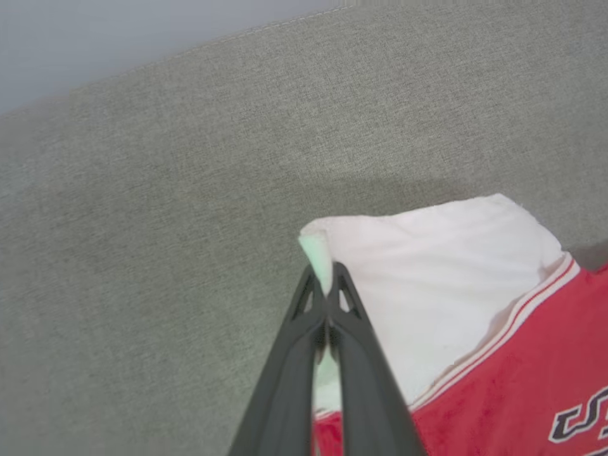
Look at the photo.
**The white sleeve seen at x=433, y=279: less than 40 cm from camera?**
Yep

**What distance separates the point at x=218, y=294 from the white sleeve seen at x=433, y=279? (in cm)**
13.7 cm

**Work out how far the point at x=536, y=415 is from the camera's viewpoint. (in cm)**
19.3 cm

